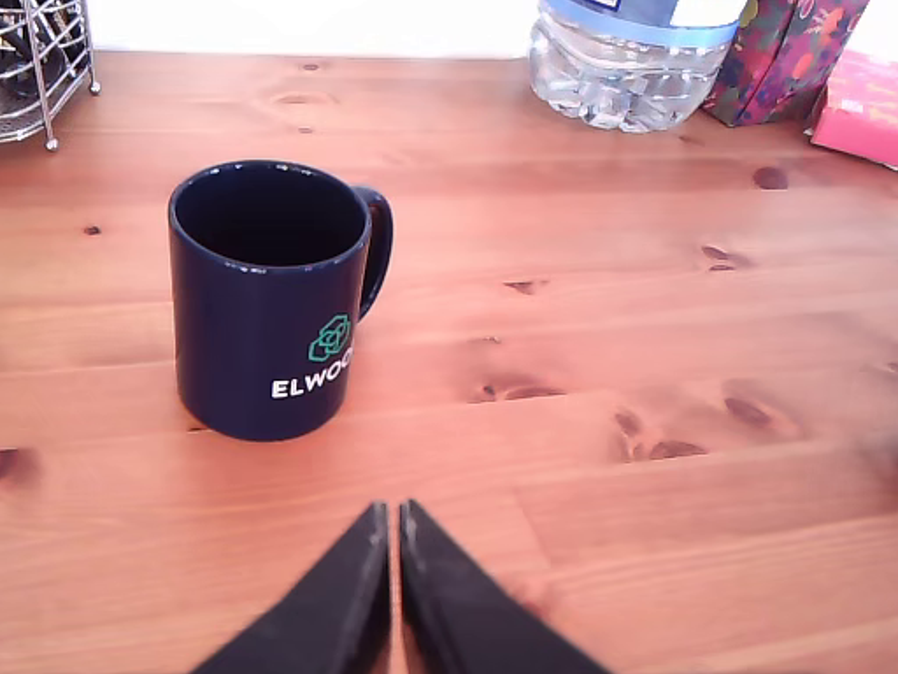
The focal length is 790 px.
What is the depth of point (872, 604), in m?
0.33
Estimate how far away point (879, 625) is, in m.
0.32
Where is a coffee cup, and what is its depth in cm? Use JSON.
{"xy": [274, 299], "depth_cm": 29.6}
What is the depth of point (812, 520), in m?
0.36
